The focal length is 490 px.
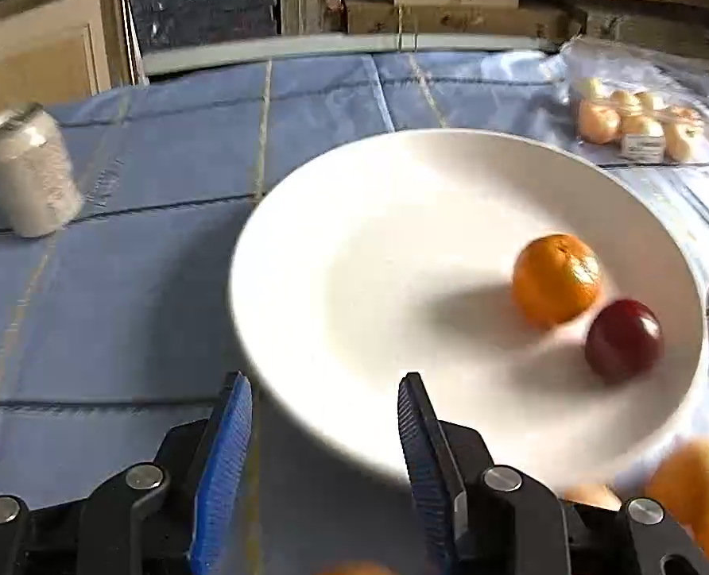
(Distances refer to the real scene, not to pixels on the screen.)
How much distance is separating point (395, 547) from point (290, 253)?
16.4cm

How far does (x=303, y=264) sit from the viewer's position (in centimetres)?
27.3

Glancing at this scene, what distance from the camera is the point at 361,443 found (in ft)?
0.590

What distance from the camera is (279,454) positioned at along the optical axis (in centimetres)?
20.9

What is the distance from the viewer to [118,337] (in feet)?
0.831

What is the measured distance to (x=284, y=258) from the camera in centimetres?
26.7

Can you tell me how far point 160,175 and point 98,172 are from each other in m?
0.066

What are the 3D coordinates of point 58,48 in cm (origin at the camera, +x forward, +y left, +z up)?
(94.8, 73.4, 59.1)

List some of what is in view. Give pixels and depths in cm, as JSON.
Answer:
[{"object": "dark red fruit", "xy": [623, 340], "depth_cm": 20.3}, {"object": "white can", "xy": [31, 169], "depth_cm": 27.6}, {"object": "blue tablecloth", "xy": [45, 326], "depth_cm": 25.6}, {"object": "white plate", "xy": [371, 229], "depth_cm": 30.1}, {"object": "orange mandarin", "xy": [555, 276], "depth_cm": 22.3}]

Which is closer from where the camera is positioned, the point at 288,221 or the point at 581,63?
the point at 288,221

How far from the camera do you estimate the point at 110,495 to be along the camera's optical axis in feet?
0.214

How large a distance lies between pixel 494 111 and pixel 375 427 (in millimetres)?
341

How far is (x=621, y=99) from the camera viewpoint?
39.5 cm

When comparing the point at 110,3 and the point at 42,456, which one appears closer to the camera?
the point at 42,456

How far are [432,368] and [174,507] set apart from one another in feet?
0.579

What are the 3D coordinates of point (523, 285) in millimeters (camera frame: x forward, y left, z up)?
(237, -85, 0)

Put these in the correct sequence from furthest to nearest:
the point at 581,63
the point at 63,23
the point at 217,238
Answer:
1. the point at 63,23
2. the point at 581,63
3. the point at 217,238

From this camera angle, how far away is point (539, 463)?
7.28 inches
